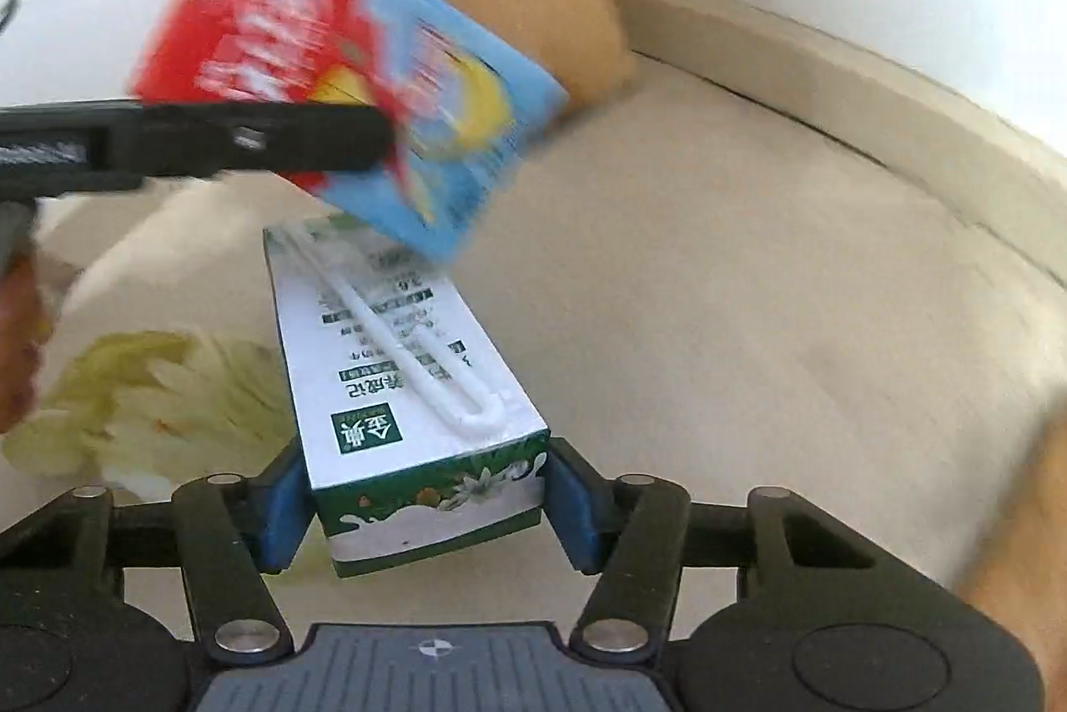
To grasp the white-green carton located at <412, 403>, what opening width is needed in millimetres? Tell me briefly.
41 millimetres

depth of the white-green carton located at <412, 403>
Report lengths in millimetres. Tell me briefly.
Somewhere near 114 millimetres.

